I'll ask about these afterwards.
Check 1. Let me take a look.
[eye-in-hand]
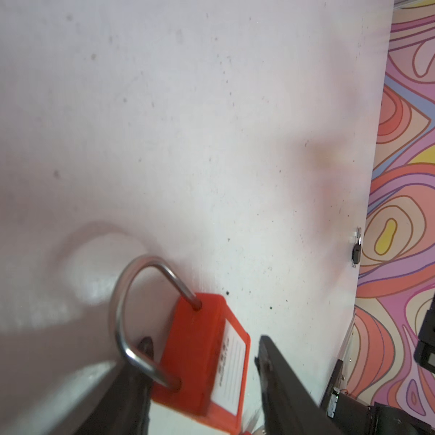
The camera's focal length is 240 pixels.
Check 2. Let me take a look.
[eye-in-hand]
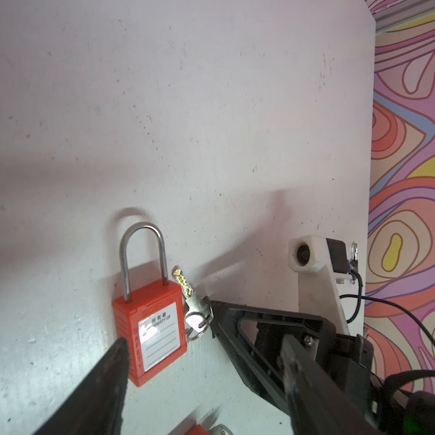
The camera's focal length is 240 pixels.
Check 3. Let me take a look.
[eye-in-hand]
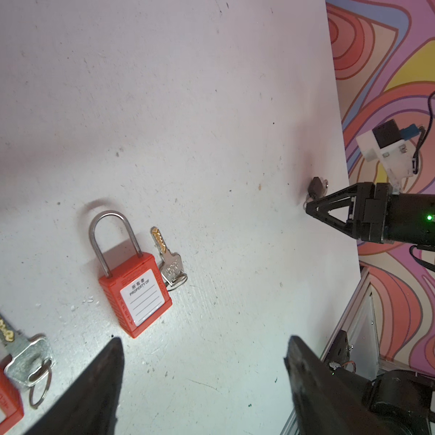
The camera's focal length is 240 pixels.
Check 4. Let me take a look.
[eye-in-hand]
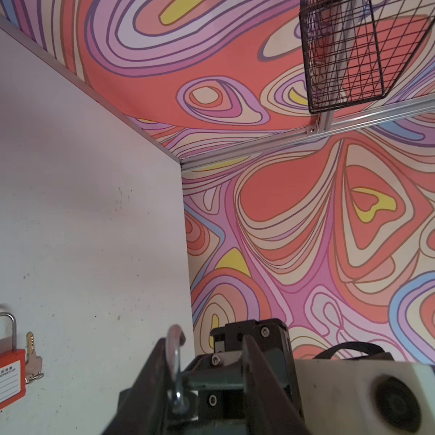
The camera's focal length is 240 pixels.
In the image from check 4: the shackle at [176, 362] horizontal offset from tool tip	0.9 cm to the left
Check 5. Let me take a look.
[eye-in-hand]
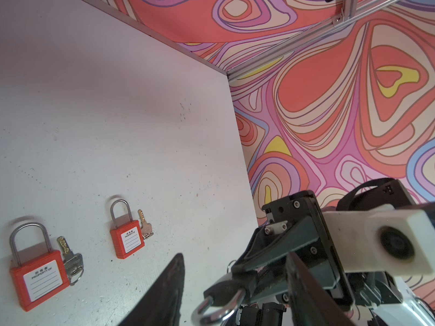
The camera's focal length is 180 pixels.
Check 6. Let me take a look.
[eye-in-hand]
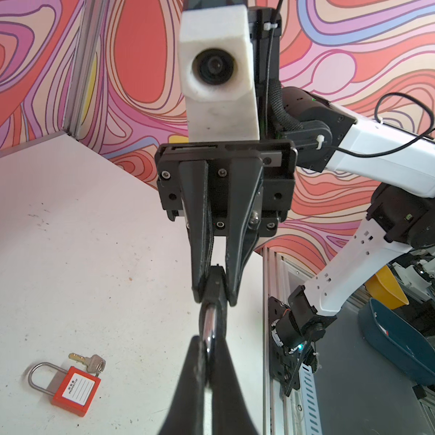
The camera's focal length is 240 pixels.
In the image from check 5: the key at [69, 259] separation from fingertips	28.4 cm
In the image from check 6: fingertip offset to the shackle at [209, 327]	0.3 cm to the right, 0.5 cm up, 0.8 cm forward
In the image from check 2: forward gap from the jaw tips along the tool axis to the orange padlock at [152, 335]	3.8 cm
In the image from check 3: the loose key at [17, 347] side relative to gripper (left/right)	Left
